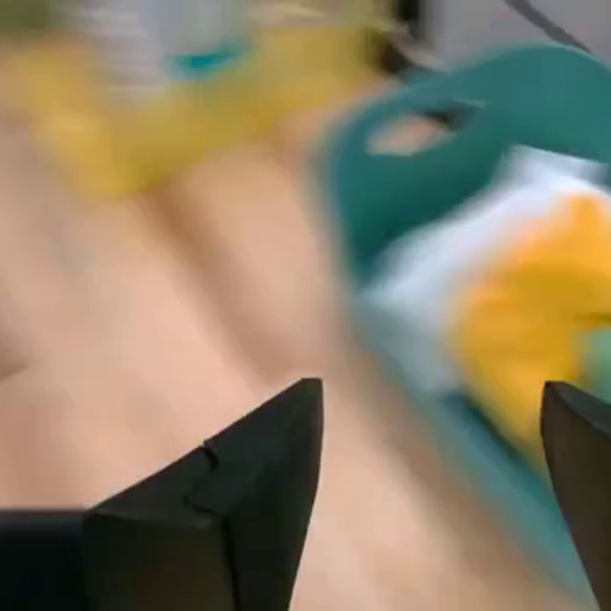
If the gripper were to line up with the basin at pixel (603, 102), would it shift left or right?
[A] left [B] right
[B] right
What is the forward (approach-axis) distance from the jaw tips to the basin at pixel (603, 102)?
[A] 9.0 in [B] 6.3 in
[A] 9.0 in
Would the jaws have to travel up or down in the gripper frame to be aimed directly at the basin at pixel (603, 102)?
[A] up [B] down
[A] up
